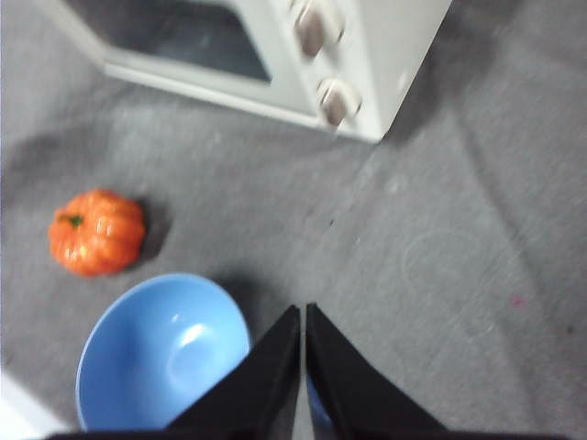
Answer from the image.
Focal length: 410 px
end effector approach distance the orange pumpkin = 23.5 cm
remaining stroke from the jaw tips to the blue bowl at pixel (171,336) = 19.1 cm
the orange pumpkin lateral offset from jaws = 18.1 cm left
shift to point the gripper at the blue bowl = 11.1 cm left; 15.1 cm down
